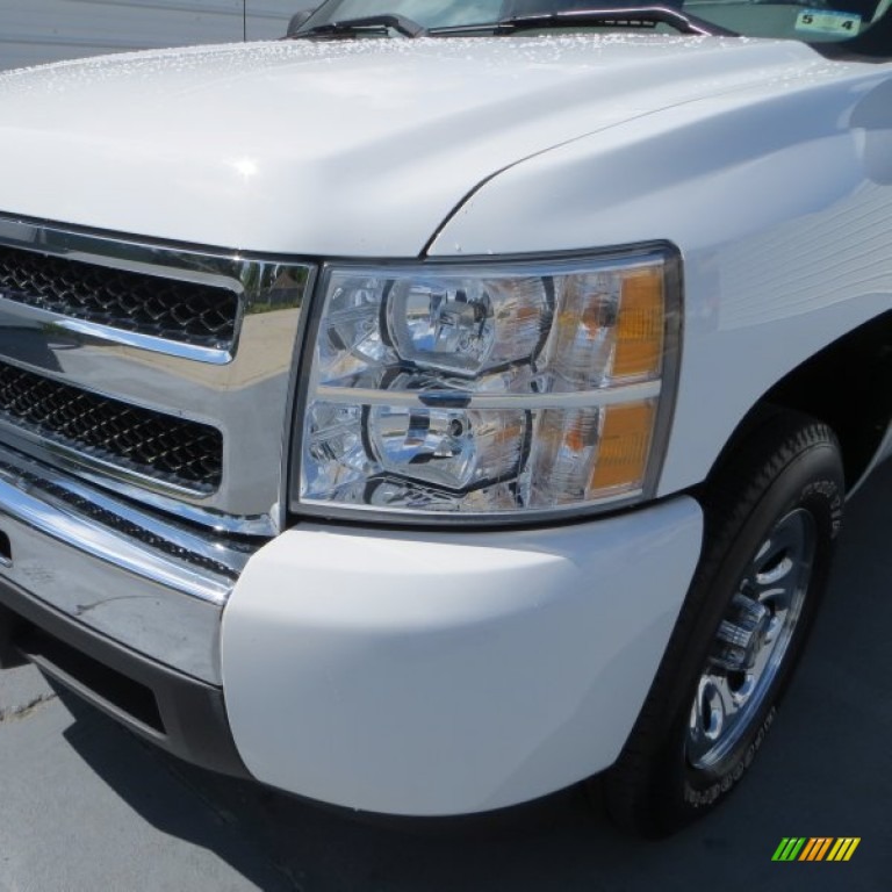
Distance of the grille mesh at pixel (64, 282) from the lens? Answer: 1.88 m
Distance of the truck hood at pixel (288, 134) from the lens? Answer: 1.74 m
Distance of the amber turn signal lens at pixel (640, 326) from the lens? Answer: 1.62 m
Distance of the chrome front bumper at pixel (22, 517) from the lens? Answer: 1.90 m
Distance of the headlight lens at pixel (488, 385) from the lens? Answer: 1.62 m
Distance of the front tire at pixel (735, 626) from the lens? Answer: 2.15 m
